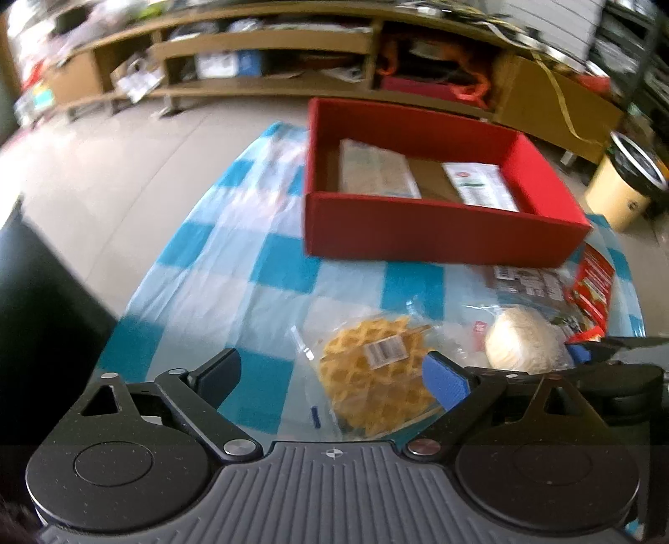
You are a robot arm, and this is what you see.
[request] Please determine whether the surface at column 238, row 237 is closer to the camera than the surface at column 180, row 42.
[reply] yes
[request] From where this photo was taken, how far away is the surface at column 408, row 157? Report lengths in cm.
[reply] 36.9 centimeters
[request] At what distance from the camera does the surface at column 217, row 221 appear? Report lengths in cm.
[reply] 29.1 centimeters
